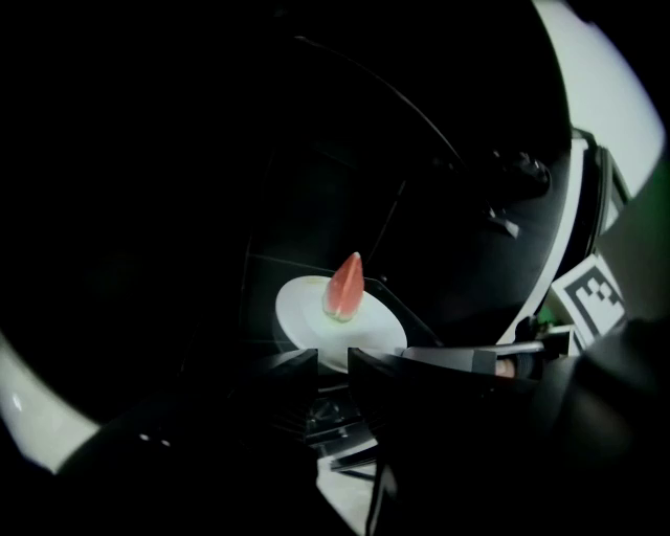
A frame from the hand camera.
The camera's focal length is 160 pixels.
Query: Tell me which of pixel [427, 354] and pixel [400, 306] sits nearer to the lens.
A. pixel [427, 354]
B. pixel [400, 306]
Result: A
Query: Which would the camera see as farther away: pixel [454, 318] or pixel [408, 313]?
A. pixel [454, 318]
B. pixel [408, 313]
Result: B
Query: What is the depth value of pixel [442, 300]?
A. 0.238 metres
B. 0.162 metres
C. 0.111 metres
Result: A
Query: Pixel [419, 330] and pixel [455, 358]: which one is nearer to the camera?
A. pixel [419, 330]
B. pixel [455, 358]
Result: B
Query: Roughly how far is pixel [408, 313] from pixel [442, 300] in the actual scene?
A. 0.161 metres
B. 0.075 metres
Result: B
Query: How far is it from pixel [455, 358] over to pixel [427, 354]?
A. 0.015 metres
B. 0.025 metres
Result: B
